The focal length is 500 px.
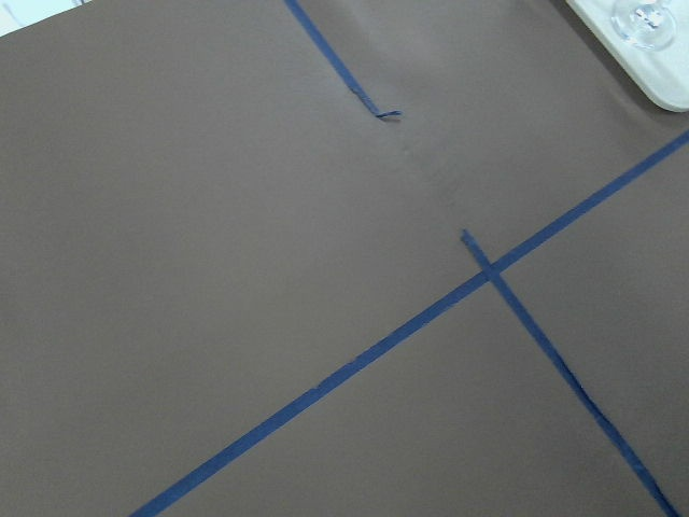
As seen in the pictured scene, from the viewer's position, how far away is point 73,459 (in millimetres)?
334

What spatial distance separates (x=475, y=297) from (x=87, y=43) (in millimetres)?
397

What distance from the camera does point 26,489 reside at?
32.6 centimetres

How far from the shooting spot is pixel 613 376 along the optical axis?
1.286 feet

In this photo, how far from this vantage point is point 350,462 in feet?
1.155

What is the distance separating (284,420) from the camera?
356mm

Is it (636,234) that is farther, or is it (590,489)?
(636,234)

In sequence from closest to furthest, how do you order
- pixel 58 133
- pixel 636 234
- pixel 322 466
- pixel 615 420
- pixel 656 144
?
pixel 322 466 < pixel 615 420 < pixel 58 133 < pixel 636 234 < pixel 656 144

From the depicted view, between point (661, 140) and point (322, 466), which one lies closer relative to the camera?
point (322, 466)

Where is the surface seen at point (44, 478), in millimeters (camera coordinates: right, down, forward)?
(-198, 143, 329)

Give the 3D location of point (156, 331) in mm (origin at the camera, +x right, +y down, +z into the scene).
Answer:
(-138, 51, 366)

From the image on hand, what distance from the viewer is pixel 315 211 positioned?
1.342ft

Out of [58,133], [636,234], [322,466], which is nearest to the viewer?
[322,466]

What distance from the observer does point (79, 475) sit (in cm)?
33.1

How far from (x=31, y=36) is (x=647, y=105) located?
56.8cm

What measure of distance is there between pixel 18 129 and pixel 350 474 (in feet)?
1.228

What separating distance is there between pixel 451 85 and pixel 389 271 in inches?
7.60

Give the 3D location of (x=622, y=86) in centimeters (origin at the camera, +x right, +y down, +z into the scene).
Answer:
(26.9, -16.9, 48.3)

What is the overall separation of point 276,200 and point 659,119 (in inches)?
14.70

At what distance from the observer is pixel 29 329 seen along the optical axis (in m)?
0.357

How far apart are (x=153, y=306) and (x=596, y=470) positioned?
1.146 ft

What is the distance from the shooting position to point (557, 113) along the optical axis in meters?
0.465

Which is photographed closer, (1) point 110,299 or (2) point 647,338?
(1) point 110,299
